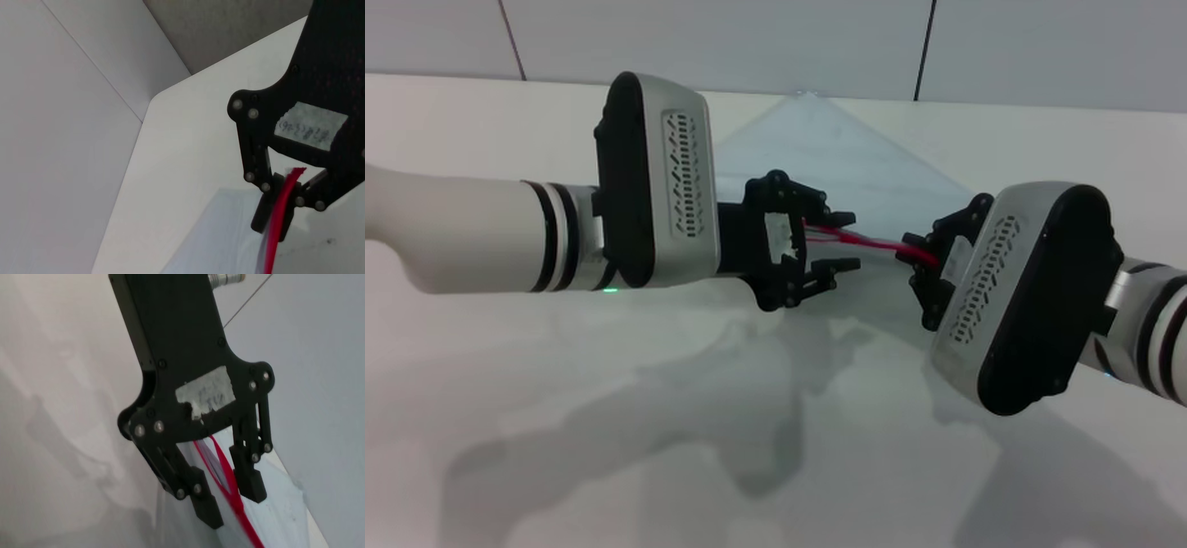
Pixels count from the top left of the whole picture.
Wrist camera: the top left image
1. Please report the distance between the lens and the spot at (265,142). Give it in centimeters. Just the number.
8.4
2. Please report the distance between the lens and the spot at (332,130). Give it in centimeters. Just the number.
7.8
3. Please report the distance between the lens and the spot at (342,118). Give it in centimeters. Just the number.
7.8
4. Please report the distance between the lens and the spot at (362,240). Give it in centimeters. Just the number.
15.4
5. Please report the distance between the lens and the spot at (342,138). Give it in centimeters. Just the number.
7.8
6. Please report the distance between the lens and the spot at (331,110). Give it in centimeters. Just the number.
7.8
